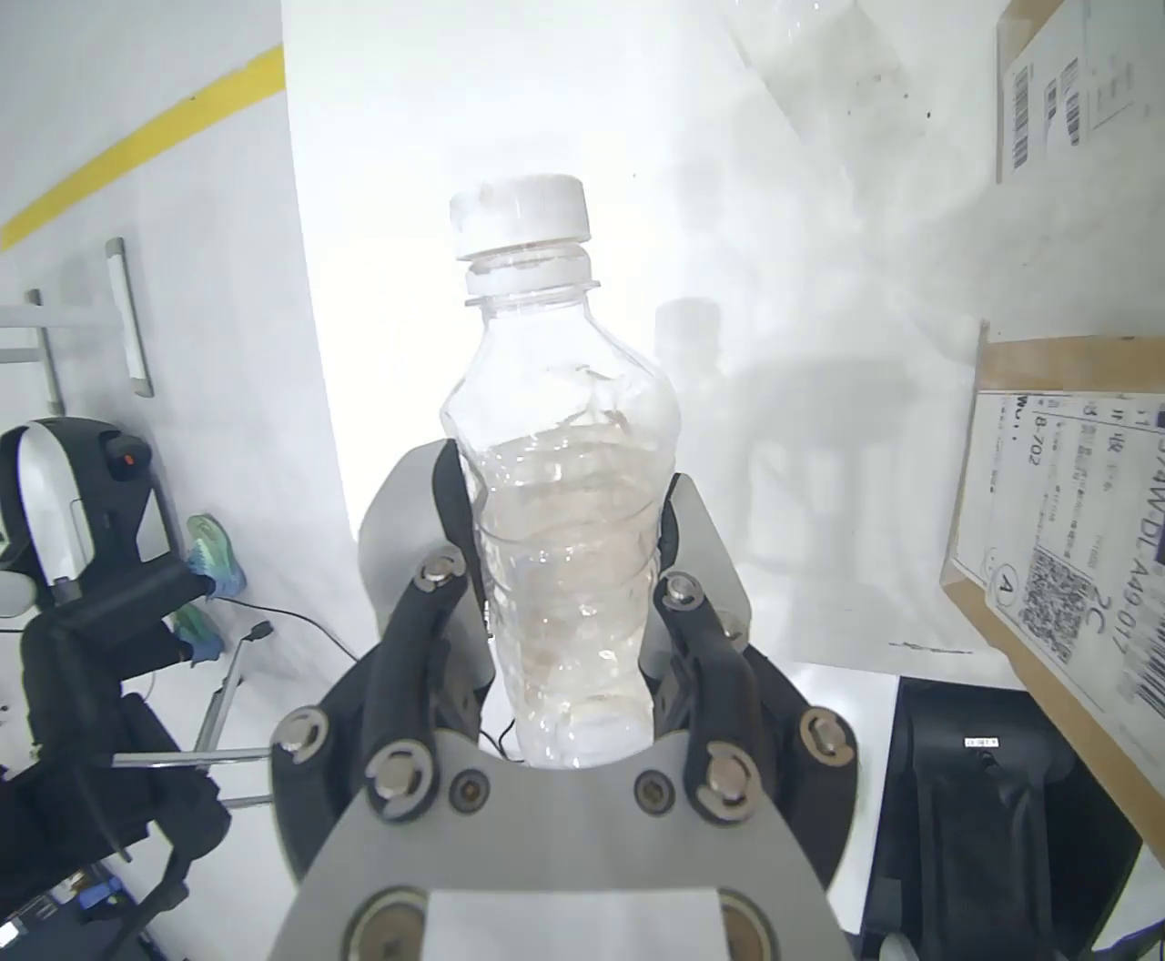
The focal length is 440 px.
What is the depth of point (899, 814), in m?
0.54
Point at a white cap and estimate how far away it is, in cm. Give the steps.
Pixel: (535, 208)
Endpoints: (451, 224), (586, 204)
Span in the image = √((586 − 451)² + (224 − 204)²) = 136 px
Actual span ≈ 3.1 cm
Distance = focal length × actual span ÷ span in the image = 440 × 3.1 ÷ 136 = 10.0 cm
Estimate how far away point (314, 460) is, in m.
1.12
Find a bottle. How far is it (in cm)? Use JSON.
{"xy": [564, 425], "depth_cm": 10.6}
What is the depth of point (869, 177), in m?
0.17
